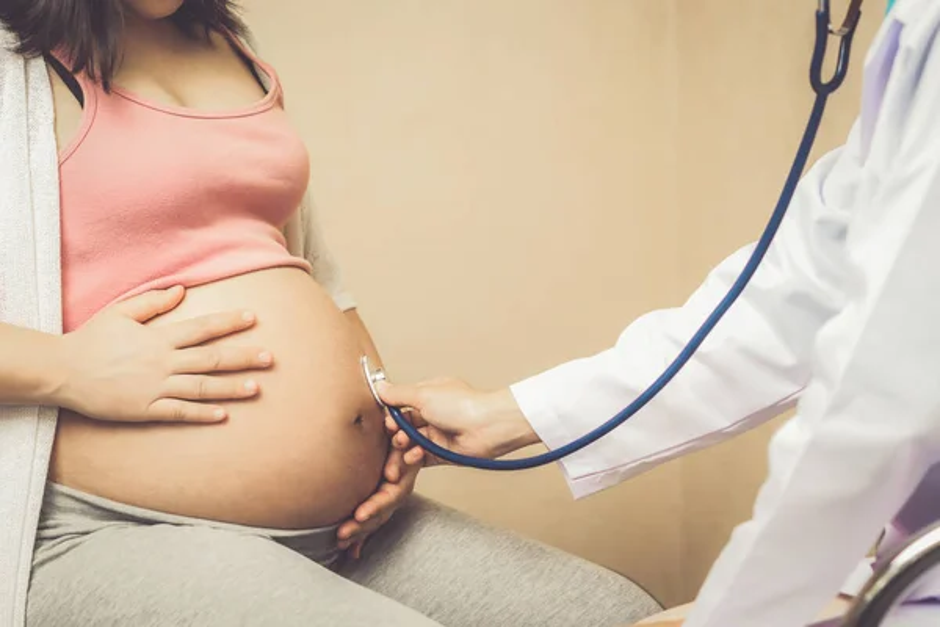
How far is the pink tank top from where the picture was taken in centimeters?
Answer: I'd estimate 104.3 centimeters.
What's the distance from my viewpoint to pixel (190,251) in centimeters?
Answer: Close to 106.3 centimeters.
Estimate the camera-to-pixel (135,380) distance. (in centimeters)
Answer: Depth: 98.2 centimeters.
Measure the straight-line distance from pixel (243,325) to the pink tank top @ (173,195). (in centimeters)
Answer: roughly 12.2 centimeters
